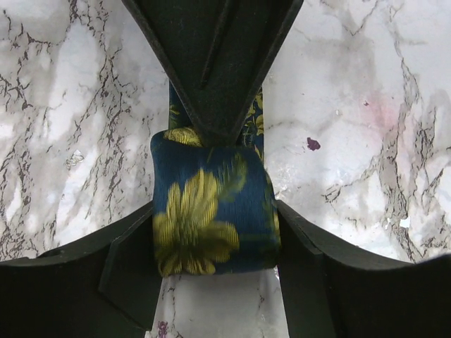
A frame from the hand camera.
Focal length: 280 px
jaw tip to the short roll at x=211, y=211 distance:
4.4 cm
